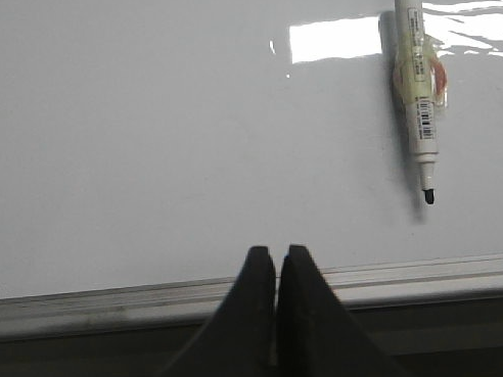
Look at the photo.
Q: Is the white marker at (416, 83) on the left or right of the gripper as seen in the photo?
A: right
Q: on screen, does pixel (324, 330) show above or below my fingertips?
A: below
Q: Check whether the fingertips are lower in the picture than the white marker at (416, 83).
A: yes
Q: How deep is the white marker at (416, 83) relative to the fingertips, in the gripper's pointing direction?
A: 175 millimetres
